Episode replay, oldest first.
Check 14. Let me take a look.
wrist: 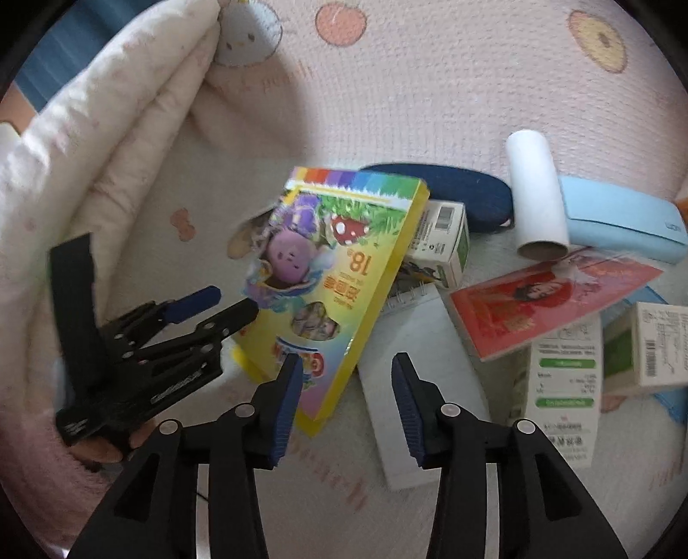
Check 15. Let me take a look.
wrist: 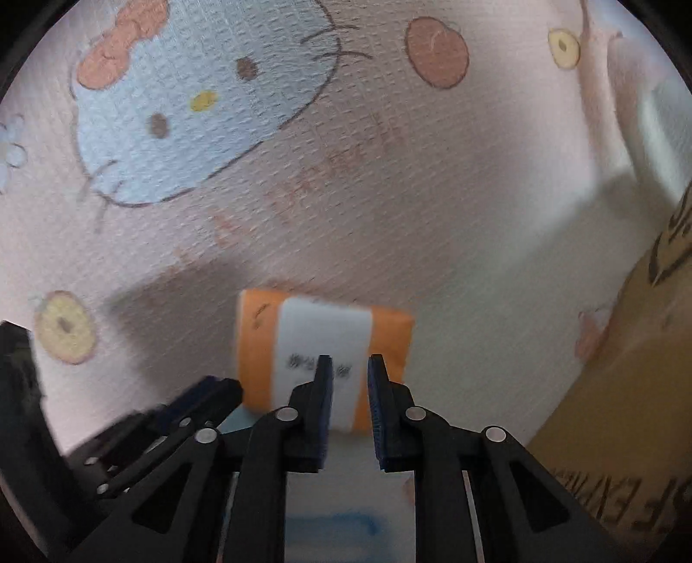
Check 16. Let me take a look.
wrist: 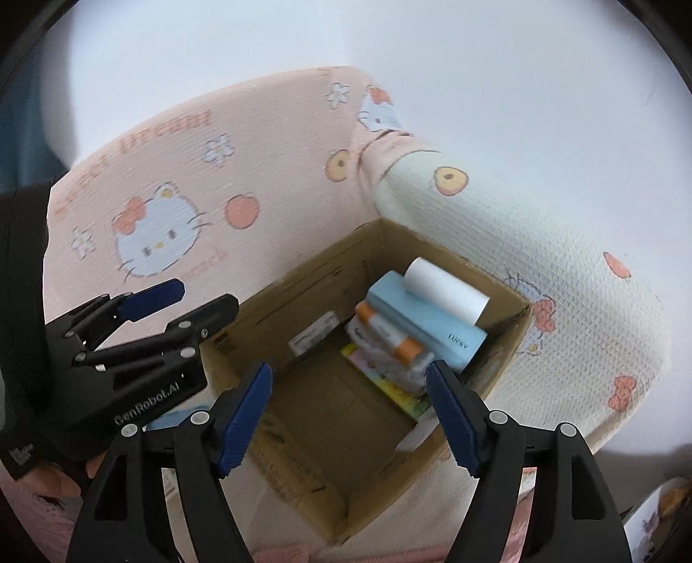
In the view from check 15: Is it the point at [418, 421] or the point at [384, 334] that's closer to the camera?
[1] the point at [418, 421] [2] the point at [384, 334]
[1] the point at [418, 421]
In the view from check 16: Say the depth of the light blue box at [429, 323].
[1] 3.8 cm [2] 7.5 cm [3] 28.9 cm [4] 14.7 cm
[3] 28.9 cm
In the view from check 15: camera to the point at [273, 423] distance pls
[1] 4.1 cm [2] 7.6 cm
[2] 7.6 cm
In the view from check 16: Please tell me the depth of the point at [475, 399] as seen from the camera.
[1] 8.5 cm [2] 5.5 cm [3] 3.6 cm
[1] 8.5 cm
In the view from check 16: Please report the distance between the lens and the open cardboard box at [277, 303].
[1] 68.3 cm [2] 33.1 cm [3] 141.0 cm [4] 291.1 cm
[2] 33.1 cm
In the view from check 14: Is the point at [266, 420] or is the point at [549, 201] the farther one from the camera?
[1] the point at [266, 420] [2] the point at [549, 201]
[2] the point at [549, 201]
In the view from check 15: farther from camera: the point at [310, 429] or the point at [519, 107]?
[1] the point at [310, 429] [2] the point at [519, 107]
[2] the point at [519, 107]
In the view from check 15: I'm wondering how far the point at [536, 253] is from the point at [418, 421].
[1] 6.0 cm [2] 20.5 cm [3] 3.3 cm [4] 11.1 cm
[2] 20.5 cm
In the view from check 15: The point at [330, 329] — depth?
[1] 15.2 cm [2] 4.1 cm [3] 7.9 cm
[1] 15.2 cm
